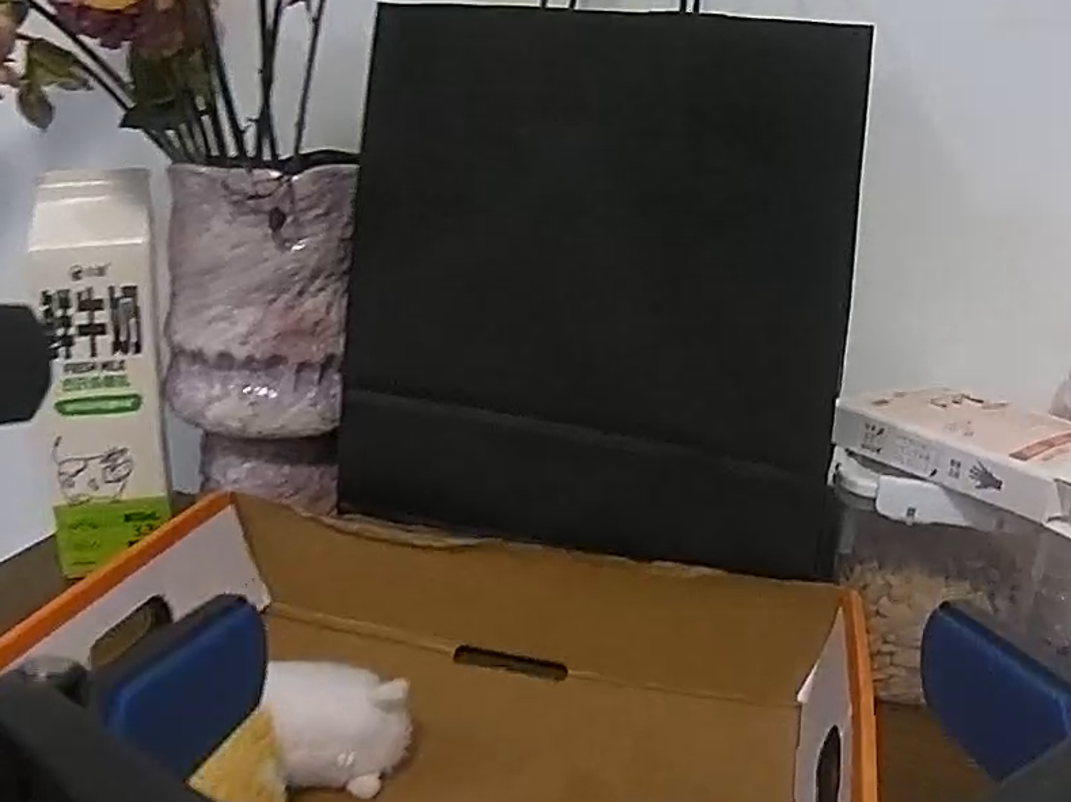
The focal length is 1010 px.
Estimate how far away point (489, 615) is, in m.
0.497
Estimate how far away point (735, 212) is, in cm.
43.9
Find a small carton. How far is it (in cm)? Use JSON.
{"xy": [92, 268], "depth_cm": 49.9}
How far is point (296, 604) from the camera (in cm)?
52.1
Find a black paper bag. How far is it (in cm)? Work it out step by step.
Pixel: (606, 219)
Endpoints: (580, 547), (622, 12)
Size in pixels = sqrt((622 - 580)^2 + (547 - 12)^2) = 537 px
Physical size ≈ 25.8 cm
Depth = focal length * physical size / size in pixels = 1010 * 25.8 / 537 = 48.5 cm
